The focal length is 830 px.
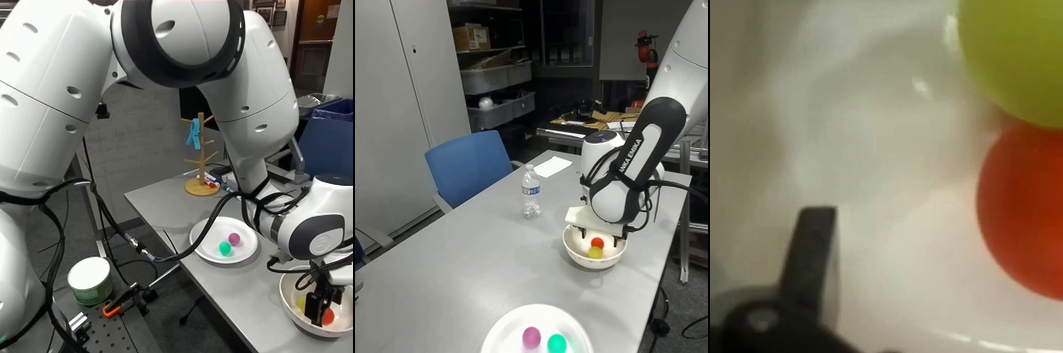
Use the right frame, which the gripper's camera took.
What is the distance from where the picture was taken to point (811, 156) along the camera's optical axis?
0.16 meters

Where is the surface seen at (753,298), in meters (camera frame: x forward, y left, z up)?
(0.122, 0.019, -0.018)

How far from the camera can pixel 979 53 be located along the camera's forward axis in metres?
0.13

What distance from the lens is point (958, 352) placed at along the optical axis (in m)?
0.18

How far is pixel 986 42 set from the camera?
0.13 metres

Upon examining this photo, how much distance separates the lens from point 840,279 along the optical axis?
16.3cm

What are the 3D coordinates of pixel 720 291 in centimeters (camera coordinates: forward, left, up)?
(14.5, 2.9, -2.0)

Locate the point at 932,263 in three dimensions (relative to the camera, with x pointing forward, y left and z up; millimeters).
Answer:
(181, -10, -19)

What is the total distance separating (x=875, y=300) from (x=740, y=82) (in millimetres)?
60

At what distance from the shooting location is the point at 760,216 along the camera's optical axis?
0.506ft

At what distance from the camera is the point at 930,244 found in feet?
0.59

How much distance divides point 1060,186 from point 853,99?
43 millimetres

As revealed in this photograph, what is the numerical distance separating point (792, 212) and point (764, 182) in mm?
11

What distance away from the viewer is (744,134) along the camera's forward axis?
0.14 metres

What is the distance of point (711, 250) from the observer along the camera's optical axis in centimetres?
14.3

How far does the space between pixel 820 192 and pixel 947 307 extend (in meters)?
0.04
